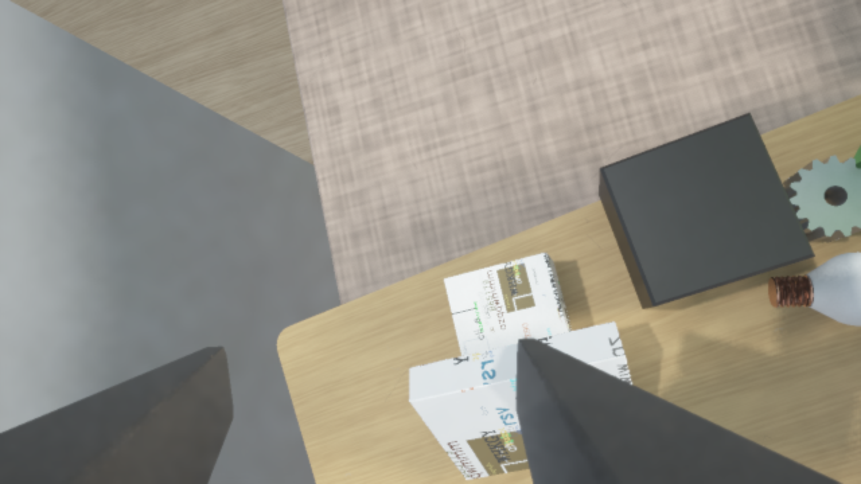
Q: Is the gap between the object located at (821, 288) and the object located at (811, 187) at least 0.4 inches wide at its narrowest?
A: nope
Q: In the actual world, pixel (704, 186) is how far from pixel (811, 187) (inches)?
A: 2.4 inches
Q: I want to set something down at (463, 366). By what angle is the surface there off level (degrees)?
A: 38 deg
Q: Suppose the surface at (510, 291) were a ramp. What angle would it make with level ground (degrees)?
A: 0 deg
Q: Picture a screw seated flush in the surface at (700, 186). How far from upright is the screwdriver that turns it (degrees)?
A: 0 deg
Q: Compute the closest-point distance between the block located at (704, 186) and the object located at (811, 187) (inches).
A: 0.5 inches
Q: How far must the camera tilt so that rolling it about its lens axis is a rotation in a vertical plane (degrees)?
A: 73 deg
